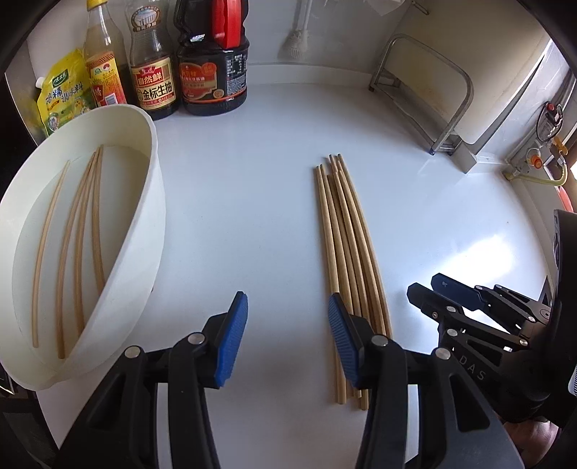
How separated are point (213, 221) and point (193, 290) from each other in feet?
0.219

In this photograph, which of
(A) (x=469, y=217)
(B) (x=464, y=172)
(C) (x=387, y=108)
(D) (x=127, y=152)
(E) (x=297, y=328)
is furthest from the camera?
(C) (x=387, y=108)

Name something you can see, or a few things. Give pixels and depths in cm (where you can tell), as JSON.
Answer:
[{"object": "dark sauce bottles", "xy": [153, 65]}, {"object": "white basin", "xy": [153, 202], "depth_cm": 12.2}]

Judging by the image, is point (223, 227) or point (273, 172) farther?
point (273, 172)

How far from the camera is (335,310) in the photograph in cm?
10.8

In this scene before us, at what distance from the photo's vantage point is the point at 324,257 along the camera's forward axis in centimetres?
19.6

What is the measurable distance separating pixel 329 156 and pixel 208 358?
0.813 feet

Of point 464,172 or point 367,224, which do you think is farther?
point 464,172

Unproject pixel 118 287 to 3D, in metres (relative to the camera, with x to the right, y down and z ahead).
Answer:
(-0.090, 0.024, 0.091)

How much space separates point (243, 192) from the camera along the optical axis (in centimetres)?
21.5

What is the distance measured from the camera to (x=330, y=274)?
18.7 cm

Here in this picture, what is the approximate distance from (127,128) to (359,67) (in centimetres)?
43.7

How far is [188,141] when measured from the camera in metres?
0.239

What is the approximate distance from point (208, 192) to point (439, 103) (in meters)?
0.384

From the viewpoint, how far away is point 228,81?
226 mm

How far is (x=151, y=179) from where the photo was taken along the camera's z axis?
0.113m

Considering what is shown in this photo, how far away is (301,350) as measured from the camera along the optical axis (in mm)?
159

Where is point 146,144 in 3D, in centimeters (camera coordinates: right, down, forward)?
(-13.9, -9.6, 17.0)
